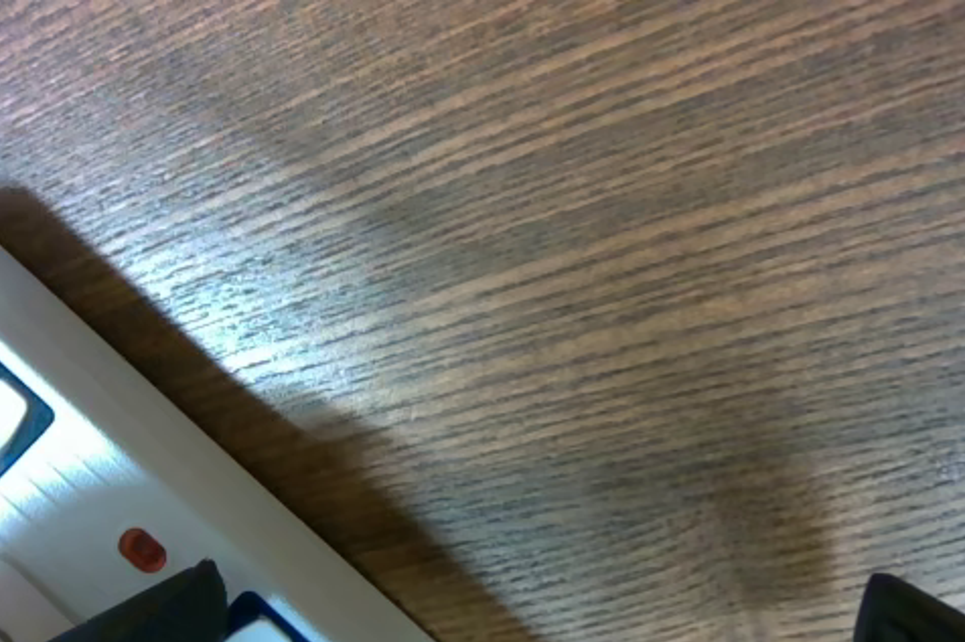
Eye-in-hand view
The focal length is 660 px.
the white socket strip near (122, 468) vert. offset from the tool axis, wrist cam: up: 1.6 cm
the white socket strip side relative to gripper (left/right): left
depth to the white socket strip: 9.7 cm
